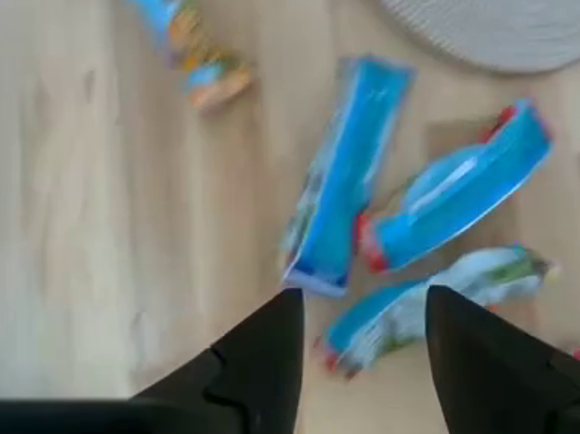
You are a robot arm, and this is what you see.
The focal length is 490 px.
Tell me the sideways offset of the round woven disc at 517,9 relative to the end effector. right 10.5 centimeters
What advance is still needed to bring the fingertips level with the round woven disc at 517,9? approx. 22.1 centimeters
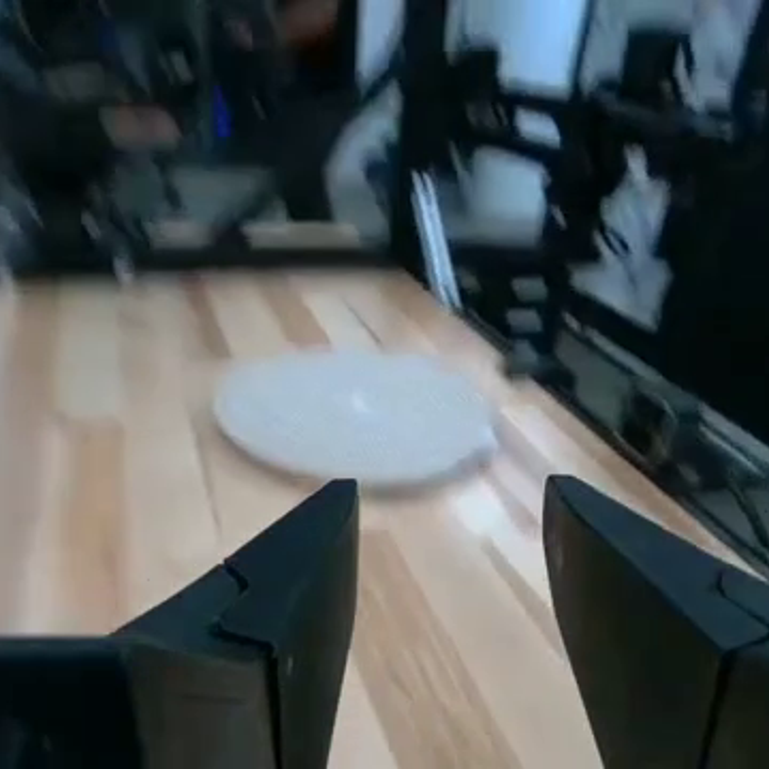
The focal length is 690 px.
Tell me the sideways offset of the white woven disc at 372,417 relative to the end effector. left 2.6 centimeters
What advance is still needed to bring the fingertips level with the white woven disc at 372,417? approx. 34.9 centimeters
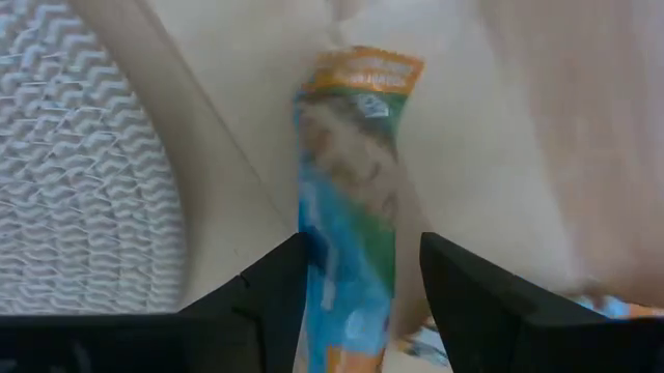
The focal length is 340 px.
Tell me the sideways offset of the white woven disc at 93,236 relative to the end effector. left 8.9 centimeters
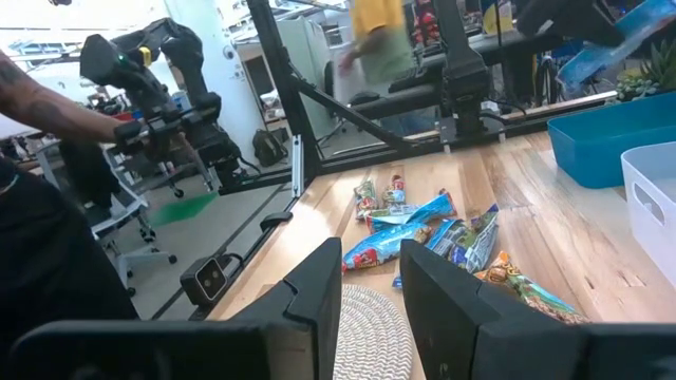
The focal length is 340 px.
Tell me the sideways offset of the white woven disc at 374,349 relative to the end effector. right 1.9 centimeters
